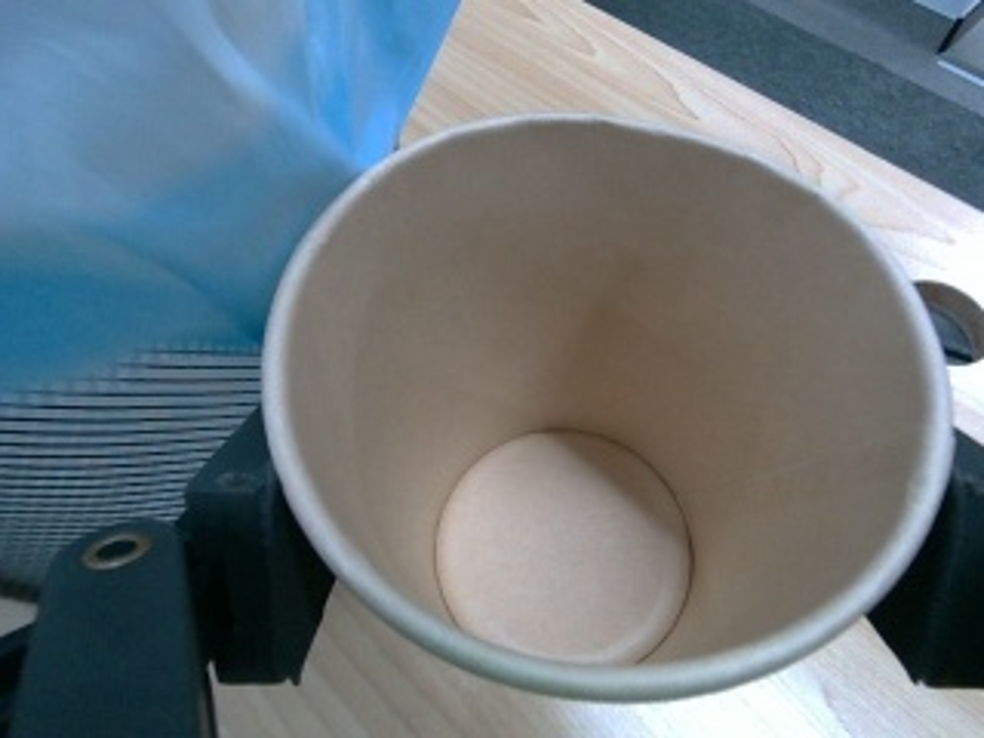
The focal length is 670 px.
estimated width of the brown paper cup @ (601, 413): 7.4 cm.
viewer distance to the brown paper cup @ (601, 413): 16.8 cm.
